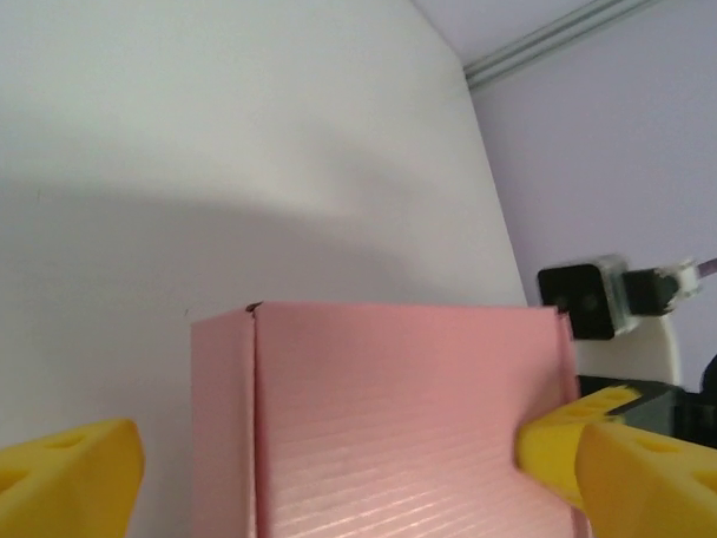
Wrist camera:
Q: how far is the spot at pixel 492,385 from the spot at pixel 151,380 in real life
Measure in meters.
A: 0.127 m
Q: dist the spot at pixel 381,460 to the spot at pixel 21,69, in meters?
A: 0.179 m
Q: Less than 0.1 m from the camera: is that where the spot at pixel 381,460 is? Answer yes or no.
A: no
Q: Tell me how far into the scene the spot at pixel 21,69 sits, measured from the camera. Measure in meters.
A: 0.161 m
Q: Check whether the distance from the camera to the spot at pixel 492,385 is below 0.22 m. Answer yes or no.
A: yes
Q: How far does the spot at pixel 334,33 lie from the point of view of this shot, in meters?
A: 0.384 m
